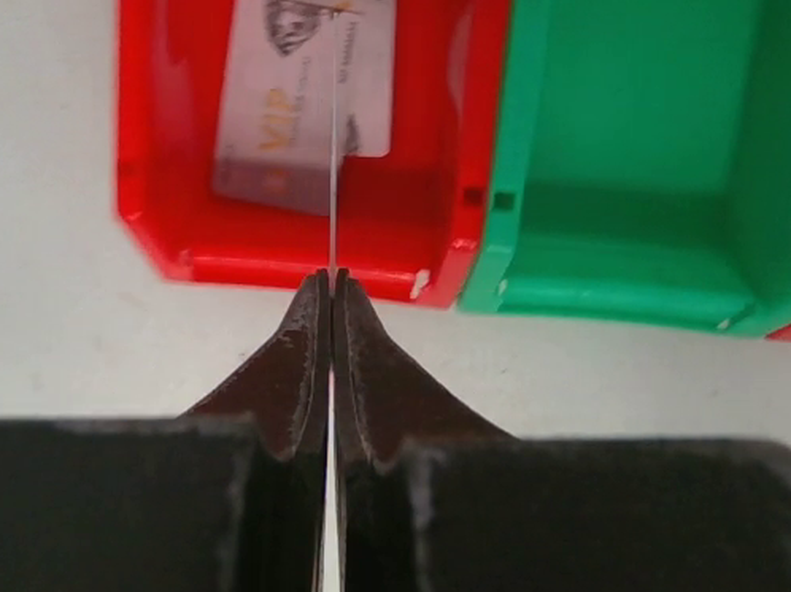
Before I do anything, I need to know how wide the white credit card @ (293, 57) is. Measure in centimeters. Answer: Roughly 5.4 centimeters.
